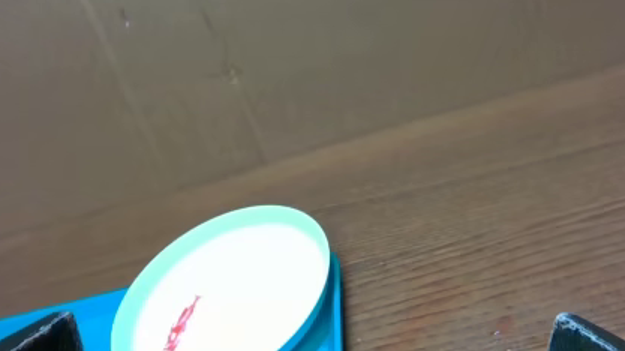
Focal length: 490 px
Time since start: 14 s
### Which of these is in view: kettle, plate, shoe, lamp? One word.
Plate

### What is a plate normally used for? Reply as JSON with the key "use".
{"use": "serving or holding food"}

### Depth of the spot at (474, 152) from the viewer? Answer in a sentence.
The picture puts the spot at (474, 152) at a depth of 19.8 inches.

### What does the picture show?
A white plate with a pale green rim and a red mark rests on something blue on a brown wood-grain surface, with dark gripper tips at the bottom corners.

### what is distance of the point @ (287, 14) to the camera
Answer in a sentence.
Measured from the camera, the point @ (287, 14) is 22.7 inches away.

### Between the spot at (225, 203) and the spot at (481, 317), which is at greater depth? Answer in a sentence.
Seen from the camera, of the spot at (225, 203) and the spot at (481, 317) the further one is the spot at (225, 203).

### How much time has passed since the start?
14 seconds have passed since the start.

